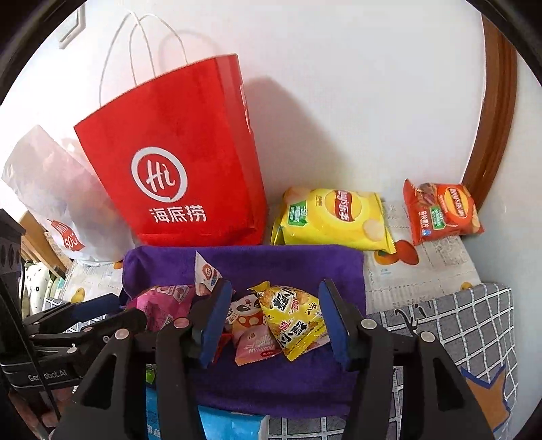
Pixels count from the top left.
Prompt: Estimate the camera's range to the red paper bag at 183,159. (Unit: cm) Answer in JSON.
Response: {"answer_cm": 20.8}

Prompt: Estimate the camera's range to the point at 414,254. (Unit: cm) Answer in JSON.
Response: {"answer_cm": 28.5}

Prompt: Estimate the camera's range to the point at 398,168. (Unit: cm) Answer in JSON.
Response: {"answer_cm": 32.8}

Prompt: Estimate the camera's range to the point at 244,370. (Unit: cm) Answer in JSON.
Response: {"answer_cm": 19.5}

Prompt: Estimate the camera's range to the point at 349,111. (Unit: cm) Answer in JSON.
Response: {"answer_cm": 26.8}

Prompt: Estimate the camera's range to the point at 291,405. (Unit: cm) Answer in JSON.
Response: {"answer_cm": 14.8}

